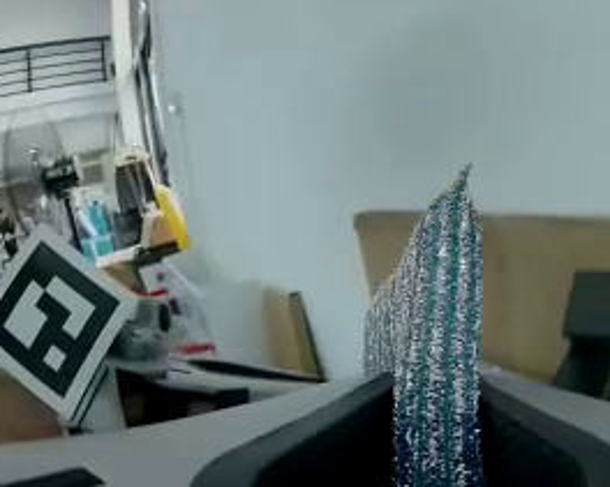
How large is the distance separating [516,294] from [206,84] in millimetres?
1148

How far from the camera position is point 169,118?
5.676 feet

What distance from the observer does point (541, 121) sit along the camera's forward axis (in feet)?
0.966

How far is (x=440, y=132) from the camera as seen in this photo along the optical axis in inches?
16.53

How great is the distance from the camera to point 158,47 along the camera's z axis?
1.742m

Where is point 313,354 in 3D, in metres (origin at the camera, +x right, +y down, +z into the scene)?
(0.013, 0.307, 1.000)

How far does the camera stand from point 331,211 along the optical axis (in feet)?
2.294

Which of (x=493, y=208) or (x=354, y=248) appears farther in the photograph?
(x=354, y=248)

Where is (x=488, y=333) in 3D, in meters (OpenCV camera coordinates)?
(0.230, 0.126, 0.413)

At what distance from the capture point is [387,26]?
0.440m

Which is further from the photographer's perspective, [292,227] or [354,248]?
[292,227]

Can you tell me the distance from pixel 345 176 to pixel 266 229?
16.71 inches

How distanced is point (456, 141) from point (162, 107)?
1.784m

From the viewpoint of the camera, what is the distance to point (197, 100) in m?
1.280

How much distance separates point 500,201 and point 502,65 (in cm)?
16.5

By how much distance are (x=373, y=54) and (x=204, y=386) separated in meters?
0.485

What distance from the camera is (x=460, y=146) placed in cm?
39.8

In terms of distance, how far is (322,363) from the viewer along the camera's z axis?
3.247 feet

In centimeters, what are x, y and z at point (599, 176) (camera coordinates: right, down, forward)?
(28.4, -6.1, 25.7)

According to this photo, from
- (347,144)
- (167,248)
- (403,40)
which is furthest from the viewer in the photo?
(167,248)

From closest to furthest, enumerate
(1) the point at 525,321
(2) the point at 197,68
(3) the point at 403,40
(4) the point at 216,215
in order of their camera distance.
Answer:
(1) the point at 525,321 → (3) the point at 403,40 → (2) the point at 197,68 → (4) the point at 216,215

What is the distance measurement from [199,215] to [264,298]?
0.665 metres

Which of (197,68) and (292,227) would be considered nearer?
(292,227)
